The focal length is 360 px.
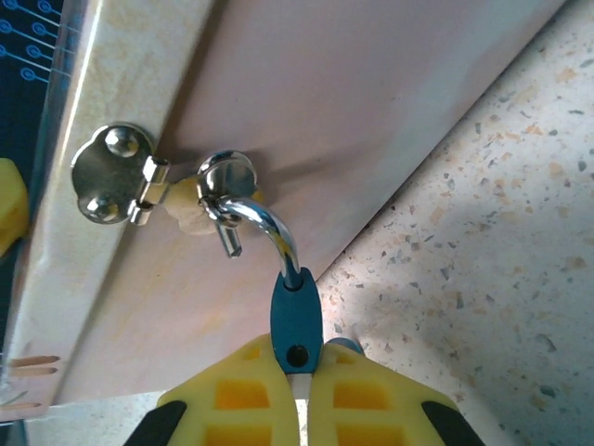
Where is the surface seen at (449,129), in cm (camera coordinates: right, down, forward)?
(4.5, -2.9, 10.7)

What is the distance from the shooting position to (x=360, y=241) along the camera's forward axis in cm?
13.0

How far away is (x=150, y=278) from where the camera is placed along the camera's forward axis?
96 millimetres

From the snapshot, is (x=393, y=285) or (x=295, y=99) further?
(x=393, y=285)

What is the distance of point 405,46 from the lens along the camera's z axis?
0.254 ft

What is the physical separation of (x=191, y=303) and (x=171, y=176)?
5.0 cm

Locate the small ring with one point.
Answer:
(212, 208)

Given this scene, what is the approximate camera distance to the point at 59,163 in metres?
0.064

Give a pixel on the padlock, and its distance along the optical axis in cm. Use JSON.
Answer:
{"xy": [297, 321], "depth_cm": 8.2}

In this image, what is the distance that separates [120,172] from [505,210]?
0.093 m

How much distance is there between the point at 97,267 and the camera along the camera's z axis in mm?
84

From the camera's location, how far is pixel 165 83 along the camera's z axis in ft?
0.199

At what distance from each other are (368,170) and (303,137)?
0.090 feet

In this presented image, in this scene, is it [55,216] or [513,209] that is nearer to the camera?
[55,216]

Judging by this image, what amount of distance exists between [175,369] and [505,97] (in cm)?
14.6

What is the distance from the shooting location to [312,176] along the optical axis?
96mm

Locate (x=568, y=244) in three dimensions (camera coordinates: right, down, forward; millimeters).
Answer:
(63, 4, 84)

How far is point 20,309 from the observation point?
86 mm

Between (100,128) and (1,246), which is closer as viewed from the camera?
(100,128)
